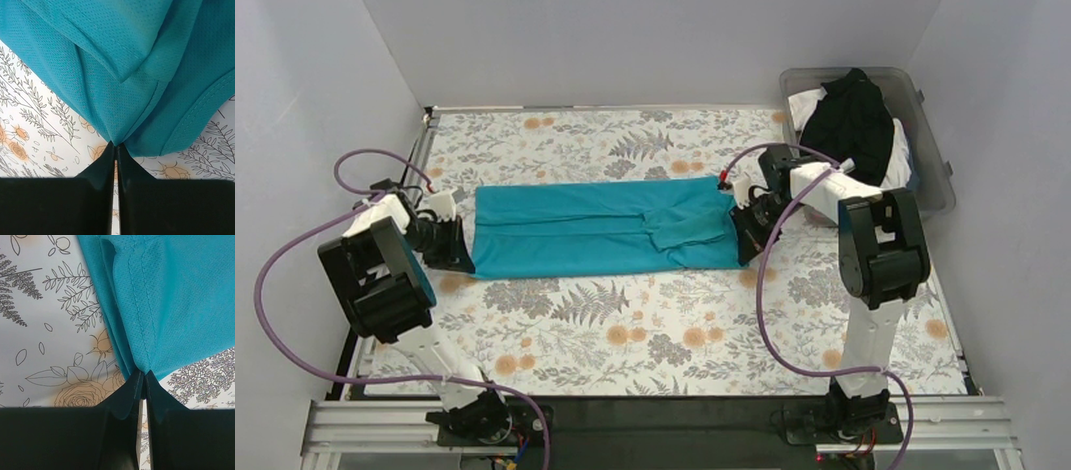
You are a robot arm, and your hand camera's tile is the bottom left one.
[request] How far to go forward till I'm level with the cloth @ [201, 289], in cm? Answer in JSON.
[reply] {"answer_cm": 4.7}
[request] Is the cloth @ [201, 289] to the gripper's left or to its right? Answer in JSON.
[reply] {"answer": "right"}
